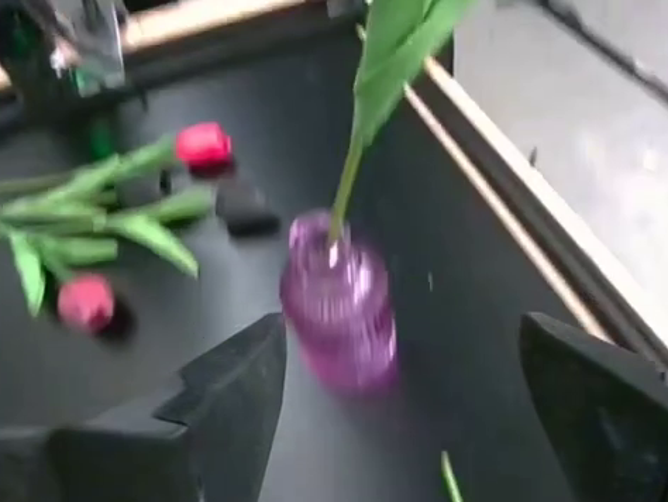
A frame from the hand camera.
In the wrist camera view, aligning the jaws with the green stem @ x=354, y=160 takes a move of 17 millimeters left and 29 millimeters up.
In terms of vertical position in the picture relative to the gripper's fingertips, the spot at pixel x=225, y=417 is further down.
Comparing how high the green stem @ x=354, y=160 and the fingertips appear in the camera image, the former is higher.
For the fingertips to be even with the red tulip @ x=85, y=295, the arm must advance 202 millimeters.
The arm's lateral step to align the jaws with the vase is 29 millimeters left.
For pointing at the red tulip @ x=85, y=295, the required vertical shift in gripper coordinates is down.
